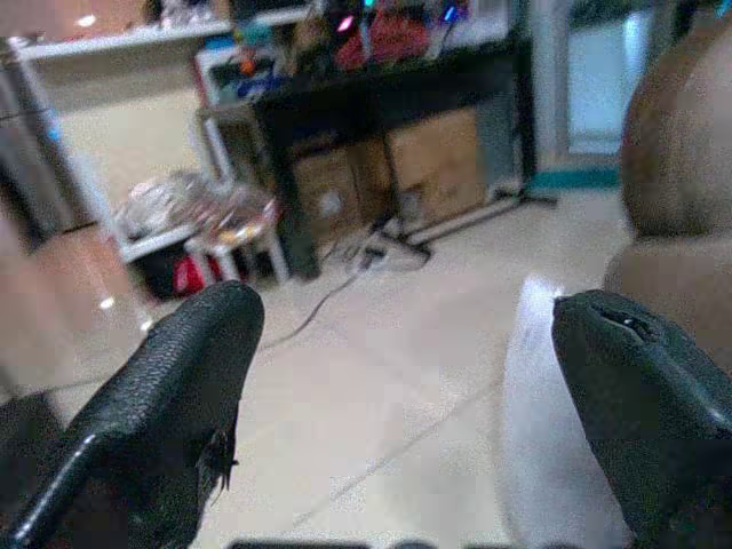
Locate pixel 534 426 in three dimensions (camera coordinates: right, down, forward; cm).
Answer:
(21.3, 20.0, 61.2)

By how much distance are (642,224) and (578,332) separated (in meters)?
0.765

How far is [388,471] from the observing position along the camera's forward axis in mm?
924

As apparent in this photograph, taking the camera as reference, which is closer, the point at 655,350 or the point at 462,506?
the point at 655,350

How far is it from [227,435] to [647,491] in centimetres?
6.9

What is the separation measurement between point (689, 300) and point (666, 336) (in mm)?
595

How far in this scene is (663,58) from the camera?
2.404 ft

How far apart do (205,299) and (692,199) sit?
792mm

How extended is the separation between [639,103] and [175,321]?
0.818 metres

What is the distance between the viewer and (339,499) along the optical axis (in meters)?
0.894

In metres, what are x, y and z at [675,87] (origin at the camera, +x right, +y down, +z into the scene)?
(0.444, -0.275, 0.681)

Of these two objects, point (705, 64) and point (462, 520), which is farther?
point (462, 520)

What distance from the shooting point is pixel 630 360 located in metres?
0.073

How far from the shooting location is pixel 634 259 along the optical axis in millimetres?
708

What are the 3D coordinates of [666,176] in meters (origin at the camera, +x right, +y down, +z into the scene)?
(0.432, -0.144, 0.683)

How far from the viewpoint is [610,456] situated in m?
0.083

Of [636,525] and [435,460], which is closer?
[636,525]

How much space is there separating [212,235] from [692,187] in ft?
4.617

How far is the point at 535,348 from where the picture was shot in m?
0.627

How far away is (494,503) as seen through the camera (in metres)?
0.814

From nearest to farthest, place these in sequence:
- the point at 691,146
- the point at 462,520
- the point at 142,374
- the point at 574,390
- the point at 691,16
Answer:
the point at 142,374, the point at 574,390, the point at 691,146, the point at 462,520, the point at 691,16

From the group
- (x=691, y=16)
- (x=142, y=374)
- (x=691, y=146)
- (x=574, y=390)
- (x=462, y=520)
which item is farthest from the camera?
(x=691, y=16)

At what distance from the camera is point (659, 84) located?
70.2cm
